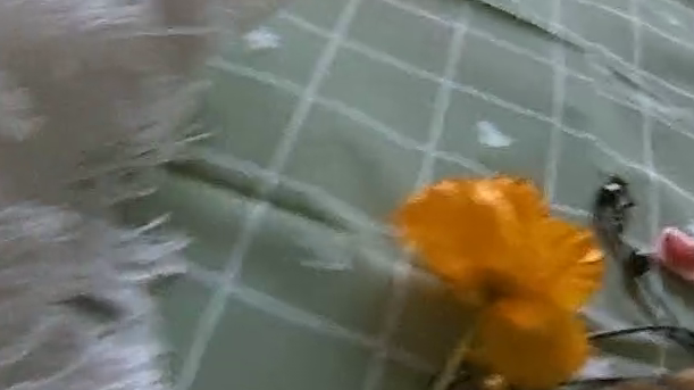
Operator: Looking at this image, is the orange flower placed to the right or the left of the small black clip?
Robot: left
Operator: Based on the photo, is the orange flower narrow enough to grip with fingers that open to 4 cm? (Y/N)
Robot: N.
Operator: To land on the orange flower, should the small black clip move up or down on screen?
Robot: down
